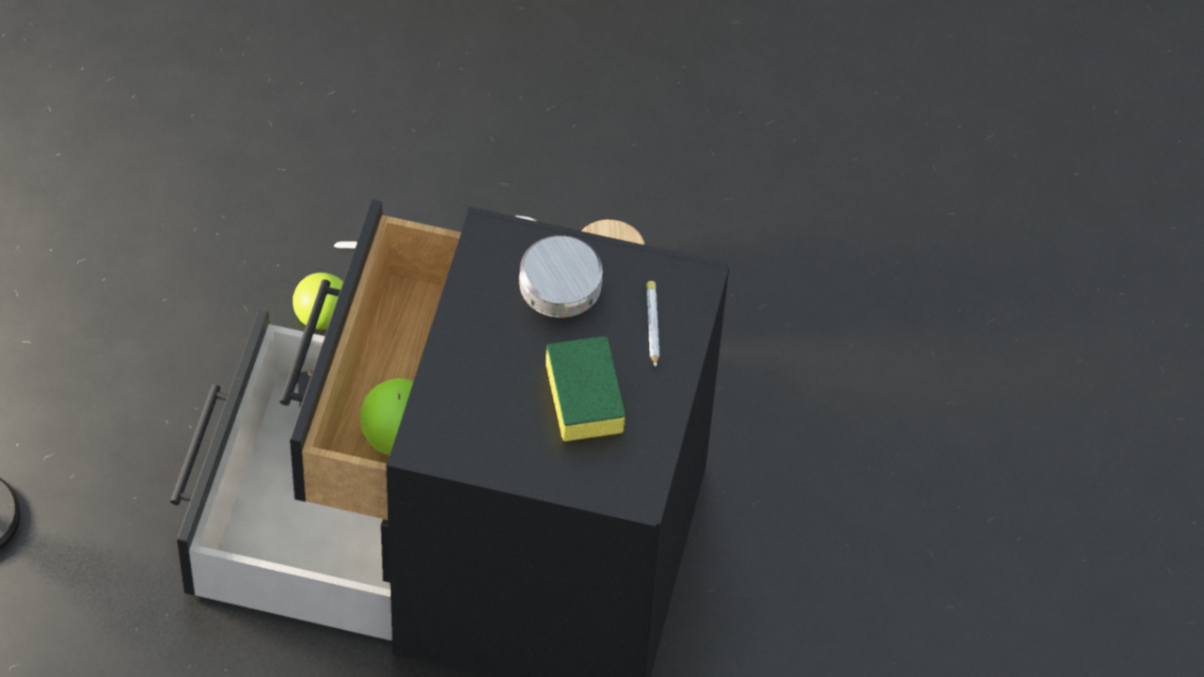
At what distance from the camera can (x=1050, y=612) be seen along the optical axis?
3.919 metres

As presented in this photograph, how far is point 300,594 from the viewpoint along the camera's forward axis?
3824mm

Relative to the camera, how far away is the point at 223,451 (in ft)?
12.683

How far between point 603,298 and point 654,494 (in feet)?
0.786

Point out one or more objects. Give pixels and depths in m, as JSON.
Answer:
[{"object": "sponge", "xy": [585, 388], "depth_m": 3.533}]

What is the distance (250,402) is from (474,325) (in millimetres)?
410

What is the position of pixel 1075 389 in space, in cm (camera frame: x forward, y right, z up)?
(408.0, 55.2, -6.0)

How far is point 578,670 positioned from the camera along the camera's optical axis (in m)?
3.789

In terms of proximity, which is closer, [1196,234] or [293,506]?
[293,506]

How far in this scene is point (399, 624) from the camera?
3.800 m

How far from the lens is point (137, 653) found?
151.63 inches

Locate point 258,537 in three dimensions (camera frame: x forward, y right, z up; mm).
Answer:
(3925, -386, -223)

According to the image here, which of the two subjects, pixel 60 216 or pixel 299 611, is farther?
pixel 60 216

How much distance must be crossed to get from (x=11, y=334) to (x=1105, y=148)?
4.385 feet

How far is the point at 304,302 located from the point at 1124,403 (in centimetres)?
96.0

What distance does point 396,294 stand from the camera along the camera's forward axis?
12.423ft

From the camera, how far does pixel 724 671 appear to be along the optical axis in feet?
12.678

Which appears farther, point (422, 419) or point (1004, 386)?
point (1004, 386)
